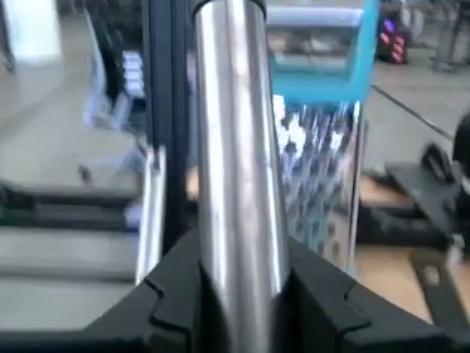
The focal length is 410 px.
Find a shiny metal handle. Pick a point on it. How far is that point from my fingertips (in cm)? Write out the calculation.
Where the fingertips would meet: at (240, 247), depth ≈ 10.9 cm
Shiny metal handle: at (243, 226), depth ≈ 8.0 cm
Forward = object depth - fingertip depth = 8.0 - 10.9 = -2.9 cm
Right of the fingertips ≈ -0.2 cm
Down from the fingertips ≈ -0.9 cm
Distance = √(forward² + right² + down²) = √((-2.9)² + (-0.2)² + (-0.9)²) = 3.0 cm
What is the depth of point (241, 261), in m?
0.078
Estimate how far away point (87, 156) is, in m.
2.708
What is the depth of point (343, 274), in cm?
7.8
